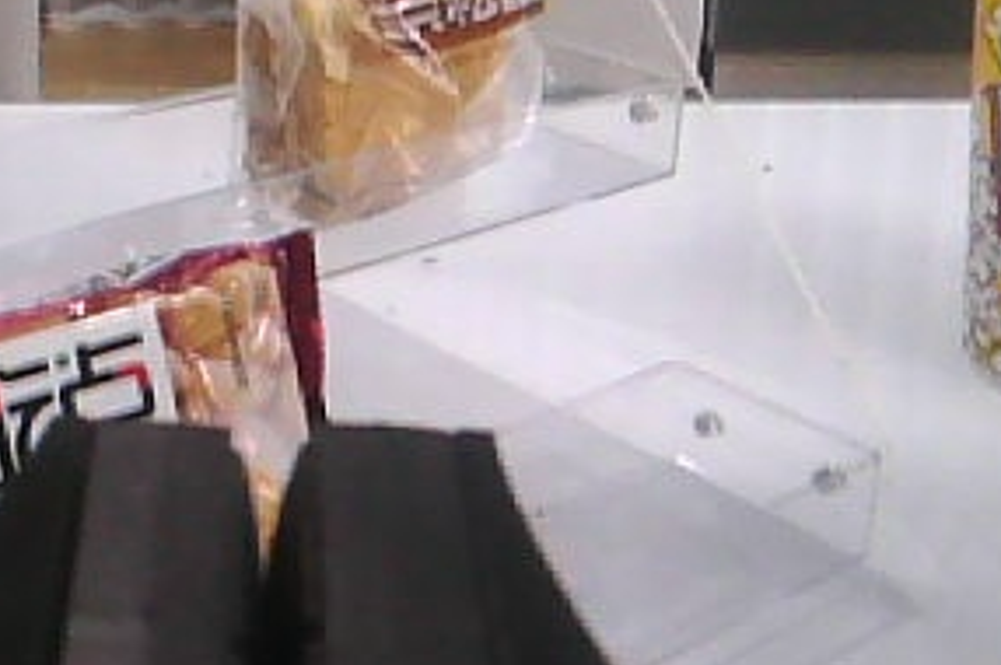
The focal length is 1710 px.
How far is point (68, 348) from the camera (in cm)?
36.2
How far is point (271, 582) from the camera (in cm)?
10.5
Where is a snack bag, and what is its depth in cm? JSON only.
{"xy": [390, 57], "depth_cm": 46.4}
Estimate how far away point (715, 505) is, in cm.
53.5
